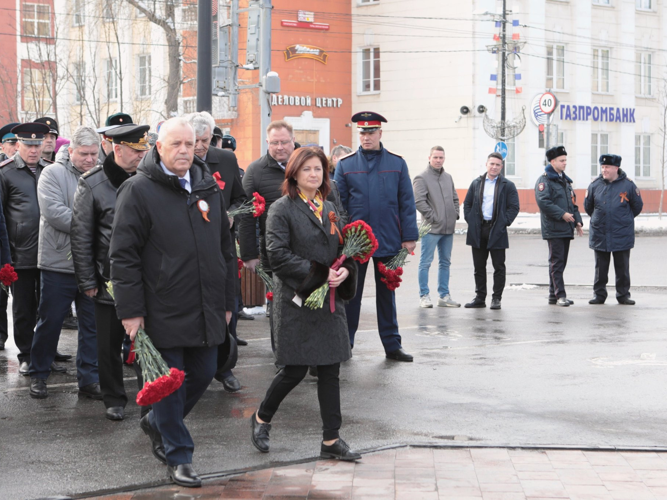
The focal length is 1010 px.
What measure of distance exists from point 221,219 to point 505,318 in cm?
698

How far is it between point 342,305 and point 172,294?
117 cm

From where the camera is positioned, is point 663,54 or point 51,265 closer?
point 51,265

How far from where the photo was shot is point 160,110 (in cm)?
4122

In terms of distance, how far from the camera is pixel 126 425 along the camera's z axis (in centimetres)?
667

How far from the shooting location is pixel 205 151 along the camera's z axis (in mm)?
7928

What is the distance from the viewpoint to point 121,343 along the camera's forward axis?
719cm

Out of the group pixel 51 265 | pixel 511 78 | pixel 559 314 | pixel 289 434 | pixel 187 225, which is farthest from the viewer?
pixel 511 78

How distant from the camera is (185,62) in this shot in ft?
126

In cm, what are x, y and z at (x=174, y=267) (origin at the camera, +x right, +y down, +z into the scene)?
(-83, 9, 527)

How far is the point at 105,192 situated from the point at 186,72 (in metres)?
34.0

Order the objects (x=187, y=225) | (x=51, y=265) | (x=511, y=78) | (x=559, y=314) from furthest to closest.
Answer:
(x=511, y=78) > (x=559, y=314) > (x=51, y=265) > (x=187, y=225)

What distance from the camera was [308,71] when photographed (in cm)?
4139

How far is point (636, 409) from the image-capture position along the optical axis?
22.9ft

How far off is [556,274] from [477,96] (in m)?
26.2

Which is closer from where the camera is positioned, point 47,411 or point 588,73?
point 47,411

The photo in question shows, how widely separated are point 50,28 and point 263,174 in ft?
110

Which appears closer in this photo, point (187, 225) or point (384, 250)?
point (187, 225)

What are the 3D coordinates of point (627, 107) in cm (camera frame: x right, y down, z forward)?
(1276, -617, 4352)

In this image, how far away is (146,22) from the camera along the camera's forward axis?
1597 inches

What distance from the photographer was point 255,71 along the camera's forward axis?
3898 cm

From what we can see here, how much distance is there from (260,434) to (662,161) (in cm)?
4163

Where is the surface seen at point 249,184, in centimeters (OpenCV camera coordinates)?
(-73, -57, 874)
